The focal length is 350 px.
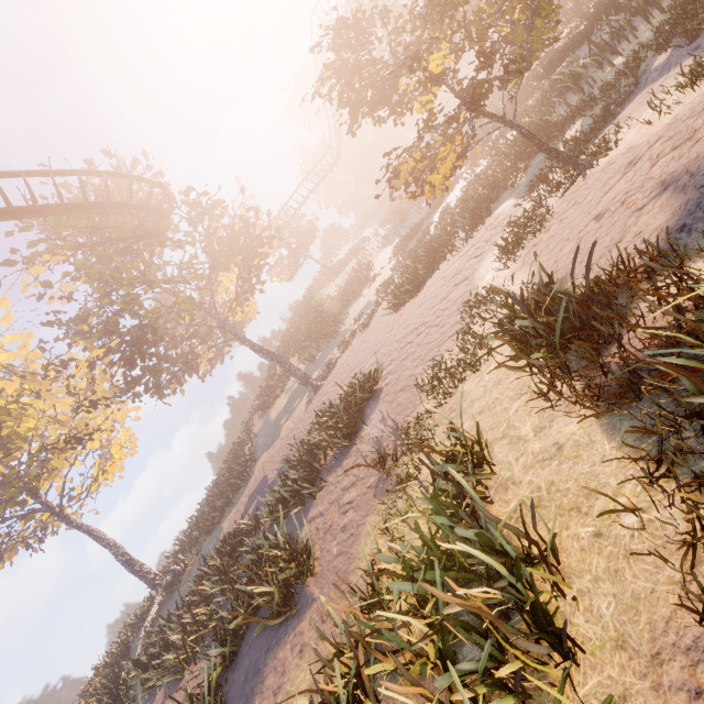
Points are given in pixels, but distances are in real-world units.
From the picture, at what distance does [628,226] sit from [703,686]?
6.24 meters

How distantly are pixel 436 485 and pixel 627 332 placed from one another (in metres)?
3.19

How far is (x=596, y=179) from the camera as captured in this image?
8523 mm

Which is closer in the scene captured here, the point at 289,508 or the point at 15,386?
the point at 289,508

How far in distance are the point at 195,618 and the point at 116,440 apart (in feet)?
63.6

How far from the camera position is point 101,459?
25484 millimetres

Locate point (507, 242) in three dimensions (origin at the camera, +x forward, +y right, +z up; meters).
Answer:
(11.20, 4.95, 3.48)

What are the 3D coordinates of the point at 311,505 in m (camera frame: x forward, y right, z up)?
(10.66, -1.22, -4.65)

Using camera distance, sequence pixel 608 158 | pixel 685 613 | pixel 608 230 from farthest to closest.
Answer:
pixel 608 158, pixel 608 230, pixel 685 613

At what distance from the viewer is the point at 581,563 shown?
3.29 meters

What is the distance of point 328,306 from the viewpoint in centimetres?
3566

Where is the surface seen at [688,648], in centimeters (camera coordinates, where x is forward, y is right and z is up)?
(231, 220, -194)

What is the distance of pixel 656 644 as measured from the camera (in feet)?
8.10

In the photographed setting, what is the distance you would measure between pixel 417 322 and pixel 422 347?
1972mm

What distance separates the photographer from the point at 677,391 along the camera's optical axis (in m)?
3.44

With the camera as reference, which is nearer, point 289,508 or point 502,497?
point 502,497

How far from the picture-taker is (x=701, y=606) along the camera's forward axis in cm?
237

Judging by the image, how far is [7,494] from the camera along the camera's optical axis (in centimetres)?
1792

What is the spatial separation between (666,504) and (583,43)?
25.1 meters

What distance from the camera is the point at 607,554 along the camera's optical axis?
3.12 m

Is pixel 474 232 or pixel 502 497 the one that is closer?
pixel 502 497

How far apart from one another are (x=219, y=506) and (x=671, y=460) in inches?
942

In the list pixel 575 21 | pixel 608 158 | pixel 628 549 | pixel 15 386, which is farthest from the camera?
pixel 575 21
